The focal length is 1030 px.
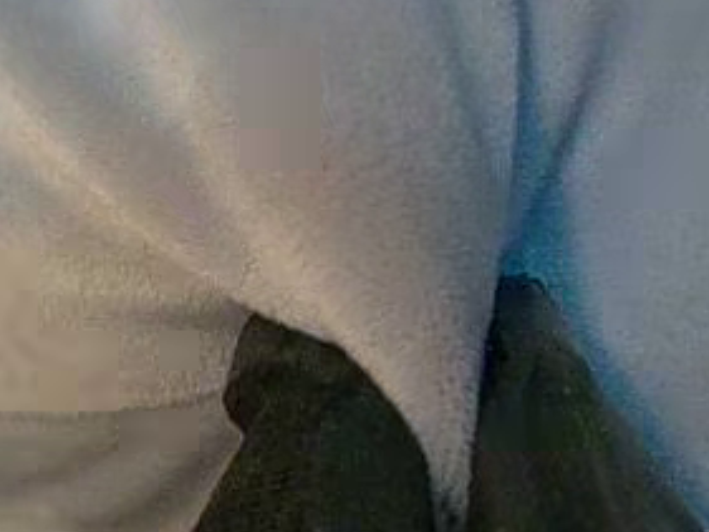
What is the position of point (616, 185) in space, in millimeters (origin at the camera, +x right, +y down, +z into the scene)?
(26, -8, 104)

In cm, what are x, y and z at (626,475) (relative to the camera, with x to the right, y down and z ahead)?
(1.8, 1.4, 6.9)

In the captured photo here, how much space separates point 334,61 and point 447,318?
2.8 centimetres

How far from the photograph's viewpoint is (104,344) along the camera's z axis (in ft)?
0.339

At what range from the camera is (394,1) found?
3.82 inches

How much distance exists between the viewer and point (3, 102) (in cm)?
10.4

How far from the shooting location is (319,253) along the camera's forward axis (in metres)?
0.078

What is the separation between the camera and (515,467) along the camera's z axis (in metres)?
0.068

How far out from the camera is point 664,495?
0.070 meters

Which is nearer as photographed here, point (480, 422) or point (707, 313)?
point (480, 422)

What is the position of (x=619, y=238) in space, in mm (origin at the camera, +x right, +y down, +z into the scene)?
(26, -3, 103)

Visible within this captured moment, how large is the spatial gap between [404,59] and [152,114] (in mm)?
23

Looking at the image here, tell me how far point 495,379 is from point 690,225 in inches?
1.49

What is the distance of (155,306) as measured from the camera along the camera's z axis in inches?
3.82

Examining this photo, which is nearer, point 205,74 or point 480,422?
point 480,422

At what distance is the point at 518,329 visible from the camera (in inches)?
3.02

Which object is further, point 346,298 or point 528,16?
point 528,16

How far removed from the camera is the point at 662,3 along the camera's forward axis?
11.1 cm

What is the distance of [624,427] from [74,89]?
0.200ft

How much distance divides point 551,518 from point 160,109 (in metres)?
0.051
